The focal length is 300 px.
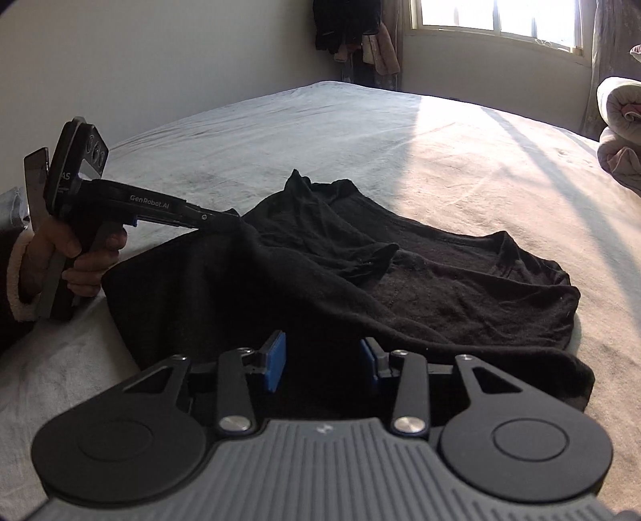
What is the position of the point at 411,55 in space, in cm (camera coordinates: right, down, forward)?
(72.0, -170.5, 190.1)

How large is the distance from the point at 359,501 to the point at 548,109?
2.369 metres

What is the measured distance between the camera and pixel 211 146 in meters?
0.595

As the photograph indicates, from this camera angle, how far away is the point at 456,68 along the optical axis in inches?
68.35

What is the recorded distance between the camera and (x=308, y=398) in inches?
5.16

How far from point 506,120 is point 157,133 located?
1.208 metres

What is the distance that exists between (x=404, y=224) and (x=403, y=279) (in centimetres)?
8.1

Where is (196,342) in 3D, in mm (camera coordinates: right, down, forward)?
(-72, 44, 157)

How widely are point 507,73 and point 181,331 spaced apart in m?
2.401

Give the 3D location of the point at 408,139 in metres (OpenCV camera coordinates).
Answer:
(0.165, -0.243, 0.521)

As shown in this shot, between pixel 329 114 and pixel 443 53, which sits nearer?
pixel 329 114

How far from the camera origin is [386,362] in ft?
0.301

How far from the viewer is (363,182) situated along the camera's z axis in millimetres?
364

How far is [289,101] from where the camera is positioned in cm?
106.2

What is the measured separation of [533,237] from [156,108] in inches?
72.31

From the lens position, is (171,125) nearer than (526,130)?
No

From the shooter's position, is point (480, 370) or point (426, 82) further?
point (426, 82)

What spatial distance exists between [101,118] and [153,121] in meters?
0.329

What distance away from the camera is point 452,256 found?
23.4cm

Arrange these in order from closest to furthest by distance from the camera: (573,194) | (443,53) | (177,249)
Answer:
(177,249), (573,194), (443,53)

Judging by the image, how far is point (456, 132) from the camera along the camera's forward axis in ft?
1.917

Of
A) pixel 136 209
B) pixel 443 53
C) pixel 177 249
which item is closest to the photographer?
pixel 136 209

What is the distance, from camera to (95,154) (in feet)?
0.698
